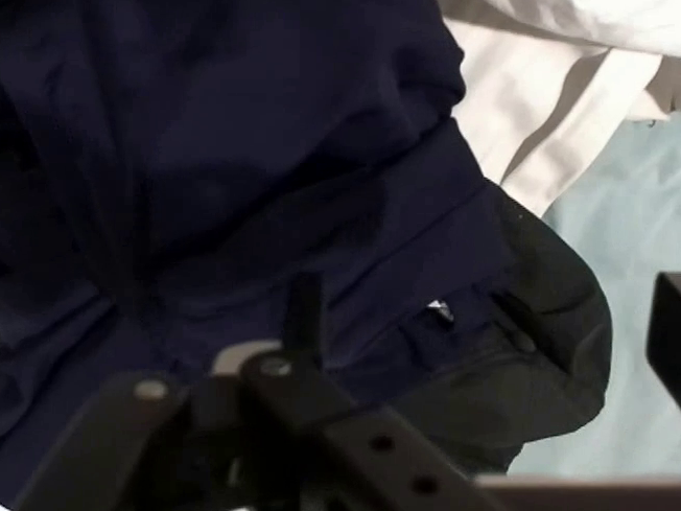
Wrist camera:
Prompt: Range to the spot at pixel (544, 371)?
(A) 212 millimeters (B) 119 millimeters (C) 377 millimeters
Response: (C) 377 millimeters

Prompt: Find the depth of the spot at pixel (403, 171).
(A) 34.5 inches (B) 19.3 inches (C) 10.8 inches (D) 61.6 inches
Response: (C) 10.8 inches

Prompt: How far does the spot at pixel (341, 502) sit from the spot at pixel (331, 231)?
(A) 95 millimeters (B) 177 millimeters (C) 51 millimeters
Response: (B) 177 millimeters

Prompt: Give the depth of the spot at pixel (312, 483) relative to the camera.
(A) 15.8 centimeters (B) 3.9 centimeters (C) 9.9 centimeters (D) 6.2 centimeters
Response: (C) 9.9 centimeters

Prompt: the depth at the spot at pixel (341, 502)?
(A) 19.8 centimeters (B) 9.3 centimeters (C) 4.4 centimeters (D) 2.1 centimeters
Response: (B) 9.3 centimeters

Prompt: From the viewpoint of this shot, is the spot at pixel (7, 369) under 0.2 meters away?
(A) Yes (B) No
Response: (B) No

